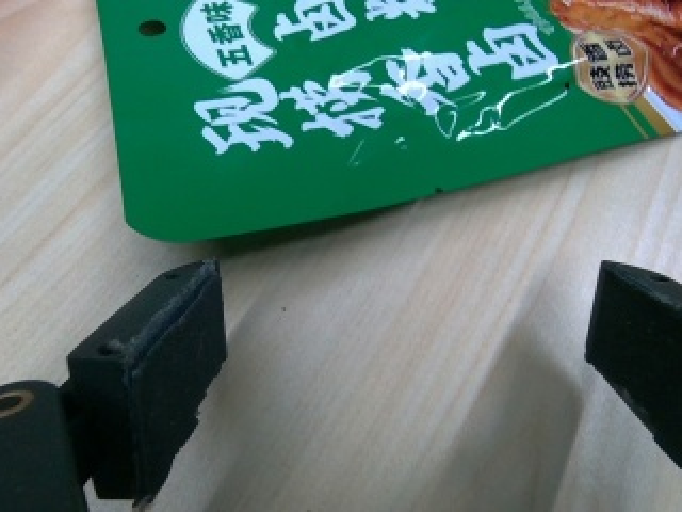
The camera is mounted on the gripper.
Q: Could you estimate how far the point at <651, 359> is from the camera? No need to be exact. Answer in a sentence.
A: Measured from the camera, the point at <651, 359> is 0.07 meters away.
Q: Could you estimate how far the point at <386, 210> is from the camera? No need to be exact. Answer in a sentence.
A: Measured from the camera, the point at <386, 210> is 0.12 meters away.
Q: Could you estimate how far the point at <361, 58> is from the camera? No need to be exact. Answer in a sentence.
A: Measured from the camera, the point at <361, 58> is 0.13 meters away.
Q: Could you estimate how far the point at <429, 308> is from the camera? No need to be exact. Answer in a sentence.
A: Measured from the camera, the point at <429, 308> is 0.11 meters away.
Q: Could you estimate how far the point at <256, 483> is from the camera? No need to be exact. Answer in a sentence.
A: Measured from the camera, the point at <256, 483> is 0.10 meters away.
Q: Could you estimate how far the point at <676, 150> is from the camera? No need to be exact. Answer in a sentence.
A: Measured from the camera, the point at <676, 150> is 0.13 meters away.
